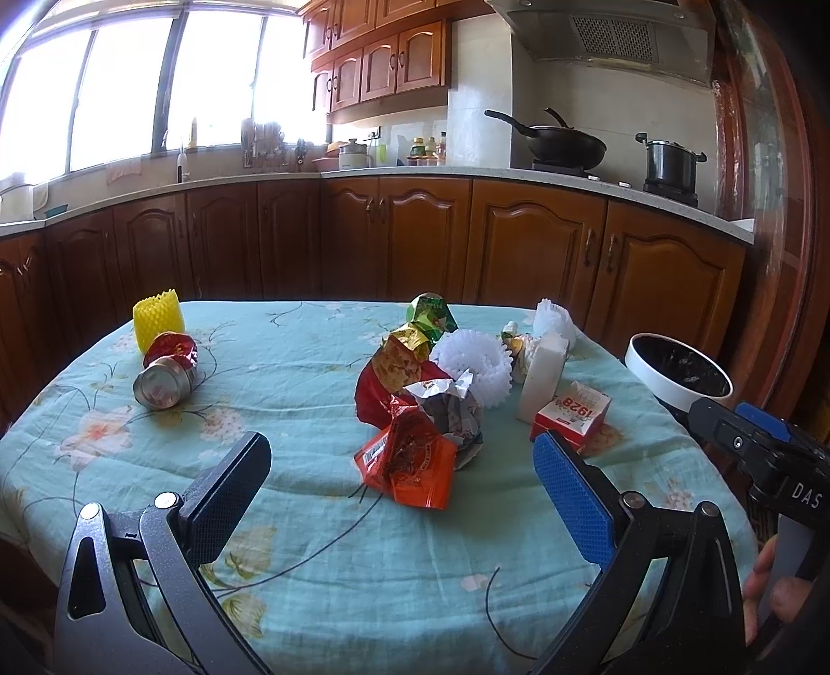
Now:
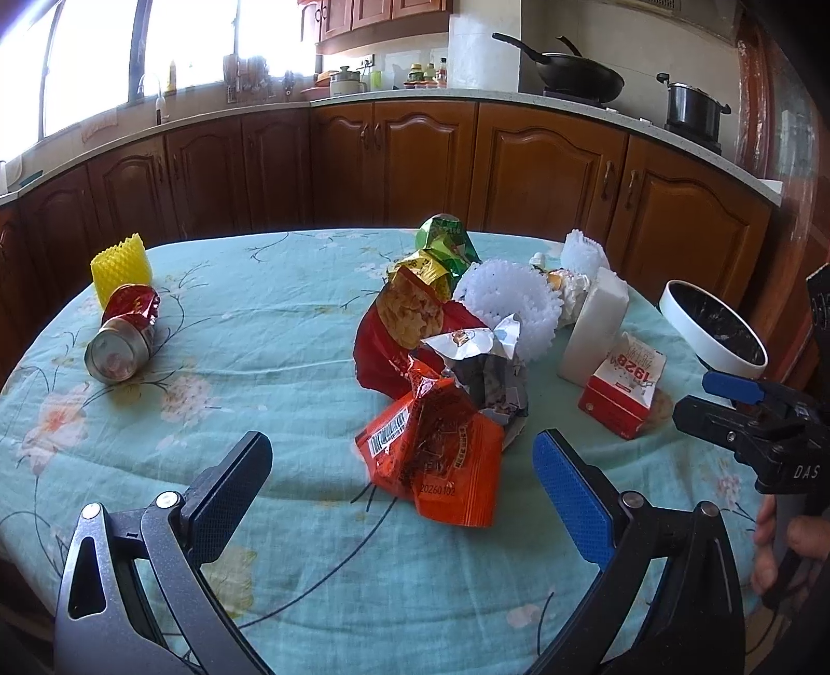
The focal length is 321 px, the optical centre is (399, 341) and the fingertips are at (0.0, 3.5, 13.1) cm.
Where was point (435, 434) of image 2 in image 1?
[408, 446]
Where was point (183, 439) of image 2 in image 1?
[221, 452]
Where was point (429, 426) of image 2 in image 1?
[403, 440]
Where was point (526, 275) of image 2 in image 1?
[487, 341]
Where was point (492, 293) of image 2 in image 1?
[459, 355]
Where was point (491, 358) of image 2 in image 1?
[451, 398]
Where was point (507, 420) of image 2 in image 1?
[461, 441]
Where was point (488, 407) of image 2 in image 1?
[449, 432]
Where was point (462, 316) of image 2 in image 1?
[435, 371]
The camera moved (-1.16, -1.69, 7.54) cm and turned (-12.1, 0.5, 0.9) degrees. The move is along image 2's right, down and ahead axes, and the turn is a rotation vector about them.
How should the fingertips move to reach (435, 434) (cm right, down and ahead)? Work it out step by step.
In image 1: (408, 446)
Lens distortion: small
With the camera's turn undone = (408, 446) rotated by (12.1, -0.5, -0.9) degrees = (406, 375)
Parallax in y = 375 - 434 = -59 px
Pixels from centre = 375 - 341 = 34 px
Depth = (focal length · move down - pixels from centre · move ahead) / parallax = (321 · (-1.69) - 34 · 7.54) / (-59) = (-542.49 - 256.36) / (-59) = -798.85 / (-59) = 13.5 cm
Right of the camera = (x - centre x) · depth / focal length = (435 - 399) · 13.5 / 321 = 1.5 cm
Down from the camera = (y - centre y) · depth / focal length = (434 - 341) · 13.5 / 321 = 3.9 cm
From the fingertips = (right, down, depth) - fingertips = (1.5, 3.9, 13.5) - (0.0, 3.5, 13.1) = (1.5, 0.4, 0.4) cm
Between the fingers? yes
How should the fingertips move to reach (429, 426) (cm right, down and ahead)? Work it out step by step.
In image 1: (403, 440)
Lens distortion: small
With the camera's turn undone = (403, 440) rotated by (12.1, -0.5, -0.9) degrees = (401, 369)
Parallax in y = 369 - 426 = -57 px
Pixels from centre = 369 - 341 = 28 px
Depth = (focal length · move down - pixels from centre · move ahead) / parallax = (321 · (-1.69) - 28 · 7.54) / (-57) = (-542.49 - 211.12) / (-57) = -753.61 / (-57) = 13.2 cm
Right of the camera = (x - centre x) · depth / focal length = (429 - 399) · 13.2 / 321 = 1.2 cm
Down from the camera = (y - centre y) · depth / focal length = (426 - 341) · 13.2 / 321 = 3.5 cm
From the fingertips = (right, down, depth) - fingertips = (1.2, 3.5, 13.2) - (0.0, 3.5, 13.1) = (1.2, 0.0, 0.1) cm
Between the fingers? yes
